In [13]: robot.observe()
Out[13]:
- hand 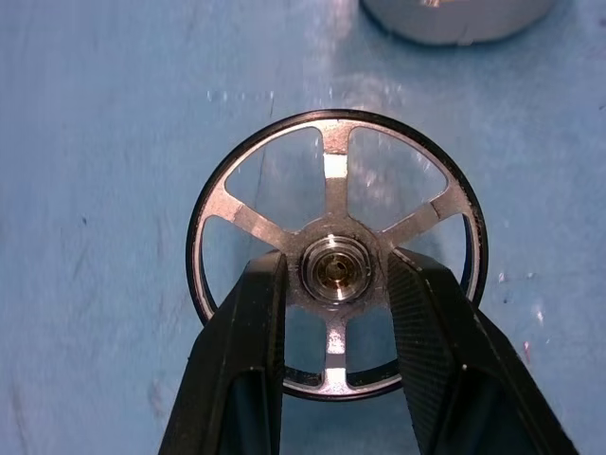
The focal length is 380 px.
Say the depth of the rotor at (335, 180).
approximately 11.0 cm

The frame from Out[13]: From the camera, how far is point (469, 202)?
approximately 11.9 cm

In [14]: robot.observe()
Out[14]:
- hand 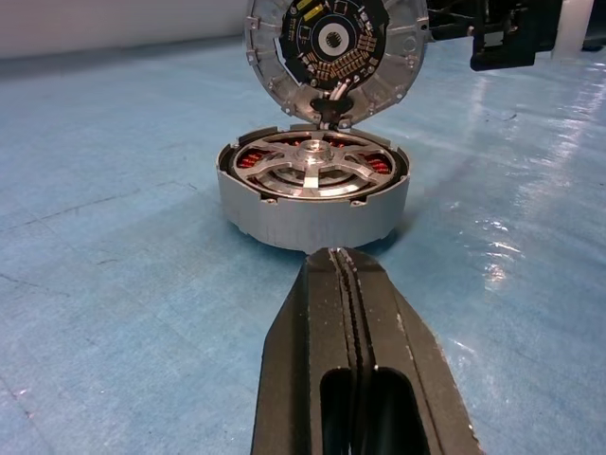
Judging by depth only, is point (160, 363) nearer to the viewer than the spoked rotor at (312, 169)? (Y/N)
Y

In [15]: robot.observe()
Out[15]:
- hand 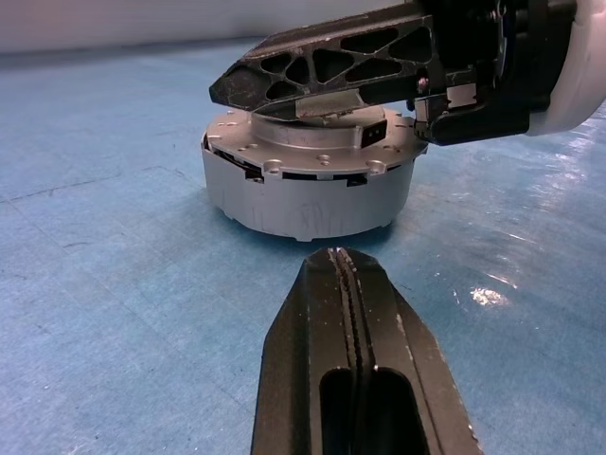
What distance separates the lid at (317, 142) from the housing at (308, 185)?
approximately 2.0 cm

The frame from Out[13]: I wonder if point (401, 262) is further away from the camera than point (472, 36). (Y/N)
N

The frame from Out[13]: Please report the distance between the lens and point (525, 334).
approximately 12.7 cm

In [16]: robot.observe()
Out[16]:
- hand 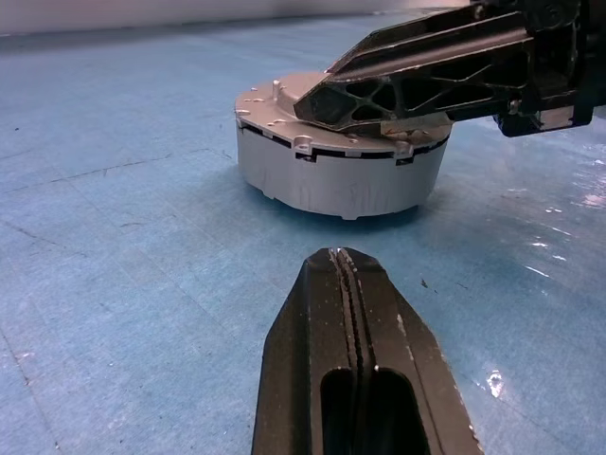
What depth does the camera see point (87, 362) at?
approximately 10.4 cm

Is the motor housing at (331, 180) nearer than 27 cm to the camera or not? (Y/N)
Y

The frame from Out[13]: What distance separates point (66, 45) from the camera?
approximately 19.4 cm

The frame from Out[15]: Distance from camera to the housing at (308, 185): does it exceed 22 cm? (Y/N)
N

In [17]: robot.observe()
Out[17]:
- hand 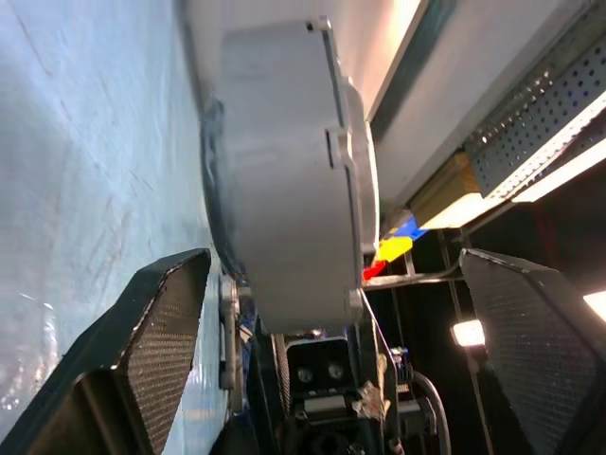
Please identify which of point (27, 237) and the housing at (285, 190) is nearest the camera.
the housing at (285, 190)

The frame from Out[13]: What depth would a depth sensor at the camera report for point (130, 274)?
approximately 15.8 cm

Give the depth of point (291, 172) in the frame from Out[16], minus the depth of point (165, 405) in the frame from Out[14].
2.7 cm

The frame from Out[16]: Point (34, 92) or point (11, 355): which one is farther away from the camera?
point (34, 92)

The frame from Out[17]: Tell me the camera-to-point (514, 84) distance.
approximately 72.9 cm

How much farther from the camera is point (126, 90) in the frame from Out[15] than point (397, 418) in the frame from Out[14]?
29.3 cm

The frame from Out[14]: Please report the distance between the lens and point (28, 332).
approximately 13.9 cm

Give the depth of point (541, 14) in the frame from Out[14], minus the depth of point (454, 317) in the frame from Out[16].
3.8 cm

